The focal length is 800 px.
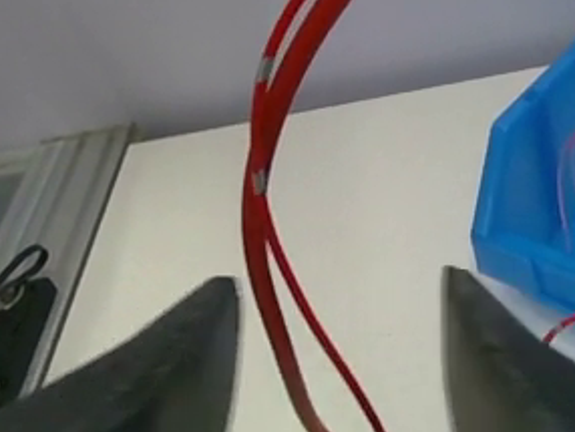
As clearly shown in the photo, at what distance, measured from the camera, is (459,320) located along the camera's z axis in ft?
0.403

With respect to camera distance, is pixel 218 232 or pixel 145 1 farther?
pixel 145 1

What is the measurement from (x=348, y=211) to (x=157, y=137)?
0.828 ft

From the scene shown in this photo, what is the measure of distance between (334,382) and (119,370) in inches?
15.16

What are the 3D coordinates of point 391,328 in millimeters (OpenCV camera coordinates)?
(64, 69, 488)

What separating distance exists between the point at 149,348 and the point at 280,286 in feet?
1.434

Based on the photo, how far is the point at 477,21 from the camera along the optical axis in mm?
639

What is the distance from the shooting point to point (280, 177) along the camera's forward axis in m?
0.629

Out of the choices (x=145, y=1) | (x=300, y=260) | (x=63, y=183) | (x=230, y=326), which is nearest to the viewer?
(x=230, y=326)

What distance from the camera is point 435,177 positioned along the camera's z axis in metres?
0.576

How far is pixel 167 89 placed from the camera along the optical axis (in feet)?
2.347

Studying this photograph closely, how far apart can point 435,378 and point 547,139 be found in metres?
0.153

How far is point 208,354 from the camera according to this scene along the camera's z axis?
124mm

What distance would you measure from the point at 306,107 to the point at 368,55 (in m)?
0.077

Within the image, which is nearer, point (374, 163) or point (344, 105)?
point (374, 163)

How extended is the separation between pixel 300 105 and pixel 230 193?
4.98 inches

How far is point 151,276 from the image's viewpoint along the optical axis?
589 millimetres

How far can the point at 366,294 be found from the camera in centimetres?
51.3

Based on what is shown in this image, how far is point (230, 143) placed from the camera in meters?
0.685

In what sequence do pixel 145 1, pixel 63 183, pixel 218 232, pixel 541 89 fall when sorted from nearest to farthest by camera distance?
pixel 541 89, pixel 218 232, pixel 145 1, pixel 63 183

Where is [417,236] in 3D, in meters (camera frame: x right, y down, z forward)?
(0.089, 0.013, 0.538)

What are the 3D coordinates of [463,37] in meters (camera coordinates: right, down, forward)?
(0.147, -0.150, 0.651)
